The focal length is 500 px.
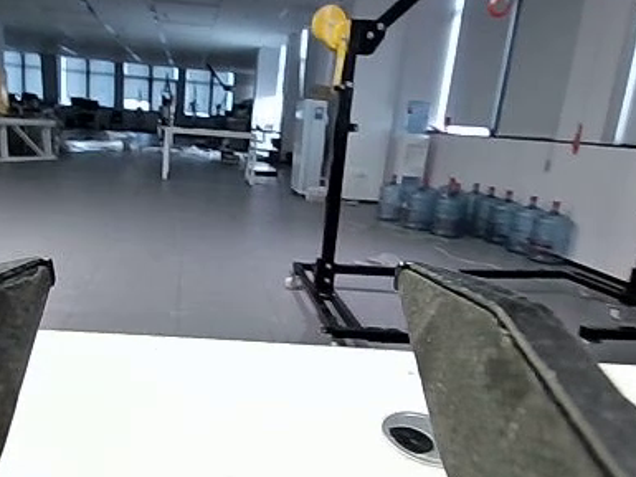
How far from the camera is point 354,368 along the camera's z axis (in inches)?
17.09

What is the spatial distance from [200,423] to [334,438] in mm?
89

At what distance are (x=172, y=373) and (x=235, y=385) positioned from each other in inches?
2.00

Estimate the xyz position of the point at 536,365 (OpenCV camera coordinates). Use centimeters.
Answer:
(2.5, 1.5, 6.5)

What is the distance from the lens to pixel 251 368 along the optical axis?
408 millimetres

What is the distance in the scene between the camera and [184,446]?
1.004 feet

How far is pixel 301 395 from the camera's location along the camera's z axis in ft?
1.26

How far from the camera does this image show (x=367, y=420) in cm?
36.5

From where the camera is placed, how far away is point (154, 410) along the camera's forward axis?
33.4cm

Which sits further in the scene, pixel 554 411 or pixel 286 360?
pixel 286 360

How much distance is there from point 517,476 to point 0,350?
7.4 cm

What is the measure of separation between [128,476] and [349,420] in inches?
6.13

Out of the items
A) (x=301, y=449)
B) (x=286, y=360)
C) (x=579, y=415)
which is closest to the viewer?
(x=579, y=415)

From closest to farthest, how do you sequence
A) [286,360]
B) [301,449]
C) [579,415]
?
[579,415]
[301,449]
[286,360]

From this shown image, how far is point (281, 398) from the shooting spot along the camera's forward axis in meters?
0.37

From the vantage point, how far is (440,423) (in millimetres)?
87

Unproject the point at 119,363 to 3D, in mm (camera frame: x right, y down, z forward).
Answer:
(-159, 101, 384)

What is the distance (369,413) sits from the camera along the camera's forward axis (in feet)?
1.23

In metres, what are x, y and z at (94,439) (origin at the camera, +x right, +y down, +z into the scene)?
(-0.138, 0.126, 0.296)

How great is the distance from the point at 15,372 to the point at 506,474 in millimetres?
73

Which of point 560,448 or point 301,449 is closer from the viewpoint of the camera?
point 560,448

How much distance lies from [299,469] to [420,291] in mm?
249

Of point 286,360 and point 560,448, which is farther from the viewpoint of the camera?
point 286,360
